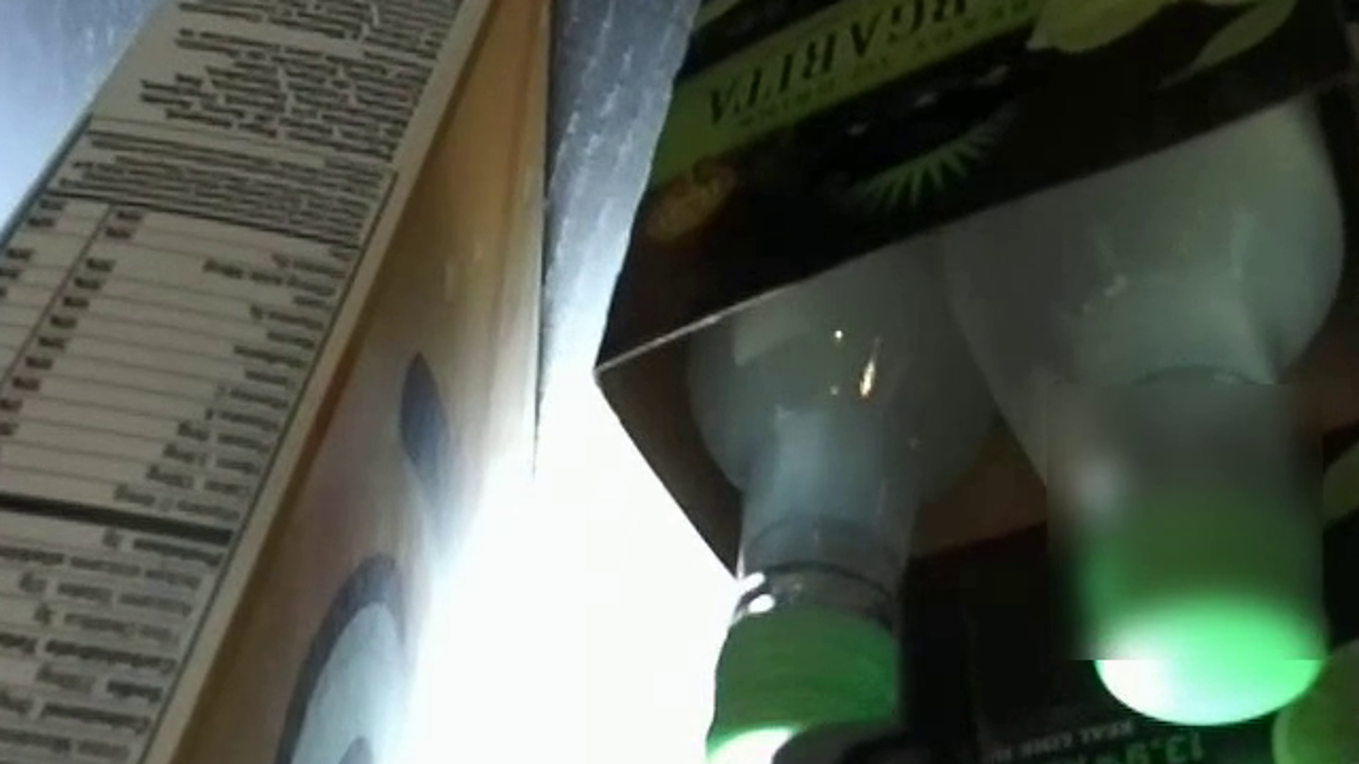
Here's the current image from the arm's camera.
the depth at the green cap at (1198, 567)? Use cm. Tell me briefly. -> Looking through the camera, the green cap at (1198, 567) is about 17 cm away.
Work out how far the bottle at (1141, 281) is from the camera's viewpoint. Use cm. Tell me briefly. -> The bottle at (1141, 281) sits 19 cm from the camera.
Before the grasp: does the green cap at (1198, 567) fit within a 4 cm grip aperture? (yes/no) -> Yes.
